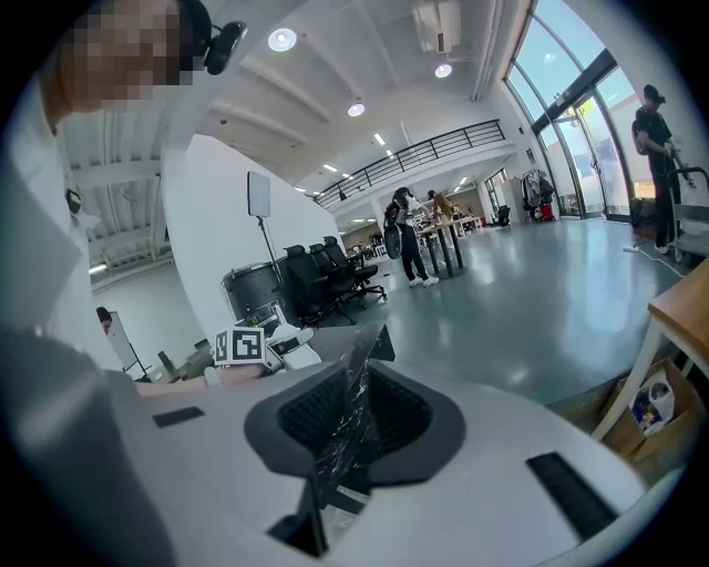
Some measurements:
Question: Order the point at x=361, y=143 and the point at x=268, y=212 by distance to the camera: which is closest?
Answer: point at x=268, y=212

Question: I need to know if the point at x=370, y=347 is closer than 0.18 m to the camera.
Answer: No

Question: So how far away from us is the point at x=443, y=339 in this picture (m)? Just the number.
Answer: 1.16

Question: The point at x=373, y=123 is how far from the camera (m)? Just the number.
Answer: 4.90

